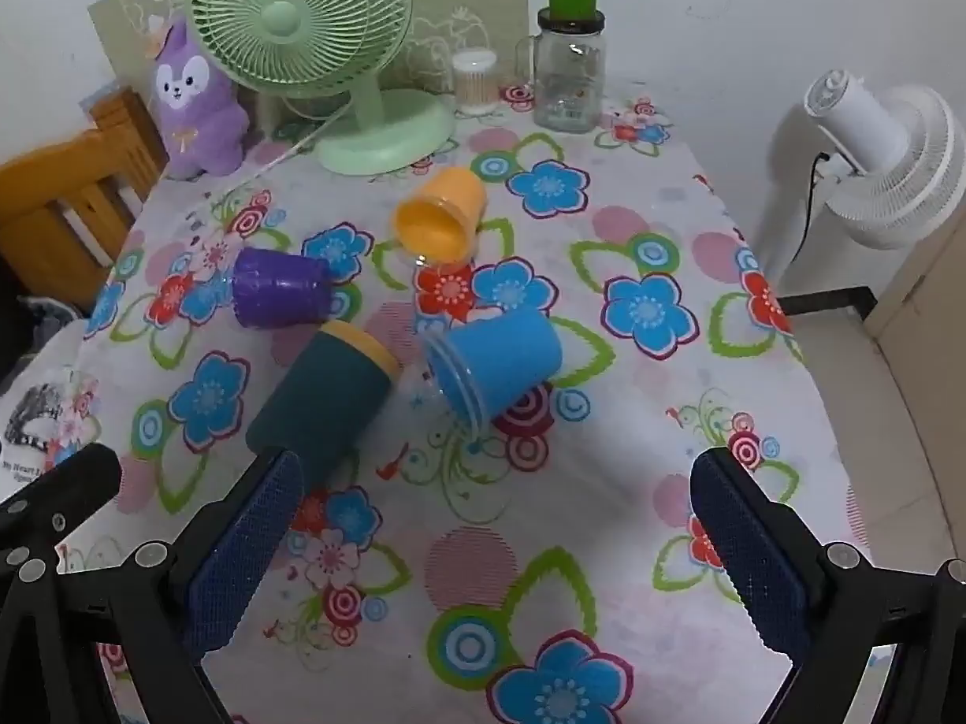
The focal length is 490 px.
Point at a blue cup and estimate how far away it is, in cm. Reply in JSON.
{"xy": [484, 365], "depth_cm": 29.0}
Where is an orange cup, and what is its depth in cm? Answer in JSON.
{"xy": [444, 204], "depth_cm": 37.2}
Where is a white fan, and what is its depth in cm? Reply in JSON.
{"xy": [895, 176], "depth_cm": 50.5}
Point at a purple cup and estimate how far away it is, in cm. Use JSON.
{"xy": [278, 290], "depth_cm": 35.8}
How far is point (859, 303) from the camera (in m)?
1.215
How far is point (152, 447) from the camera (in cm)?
33.1
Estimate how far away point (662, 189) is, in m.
0.475
